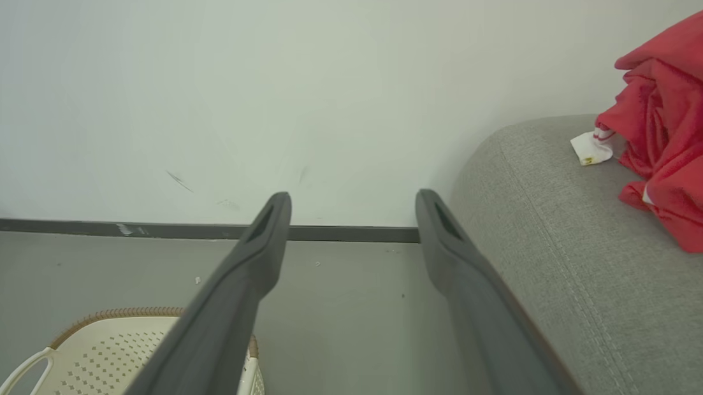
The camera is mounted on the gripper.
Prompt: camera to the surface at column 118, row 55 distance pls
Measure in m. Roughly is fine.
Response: 0.44 m

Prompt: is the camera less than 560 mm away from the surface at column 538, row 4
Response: Yes

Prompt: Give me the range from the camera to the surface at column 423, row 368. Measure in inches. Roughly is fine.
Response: 20 in

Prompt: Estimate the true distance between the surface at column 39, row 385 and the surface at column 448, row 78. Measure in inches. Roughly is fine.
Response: 26 in

